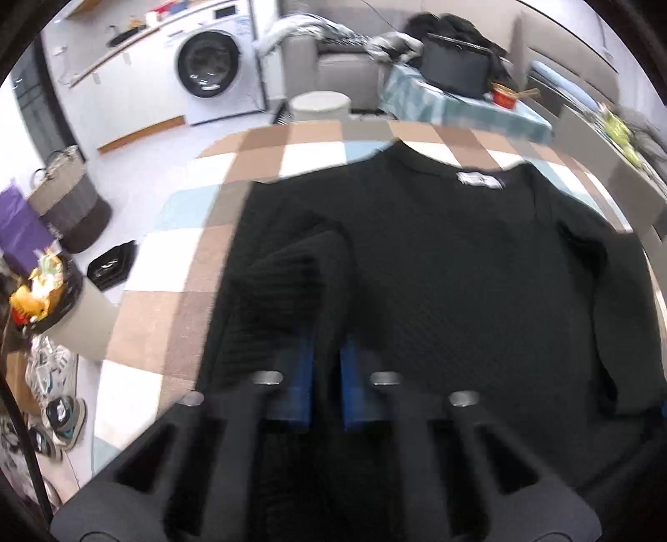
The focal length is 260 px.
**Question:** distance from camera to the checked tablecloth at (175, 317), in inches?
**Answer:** About 6.0 inches

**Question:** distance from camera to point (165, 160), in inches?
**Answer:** About 48.9 inches

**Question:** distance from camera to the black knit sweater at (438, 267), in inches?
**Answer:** About 6.3 inches

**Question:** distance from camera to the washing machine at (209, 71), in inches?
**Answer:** About 46.9 inches

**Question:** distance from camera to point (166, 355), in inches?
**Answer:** About 5.4 inches

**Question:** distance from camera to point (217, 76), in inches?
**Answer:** About 47.5 inches

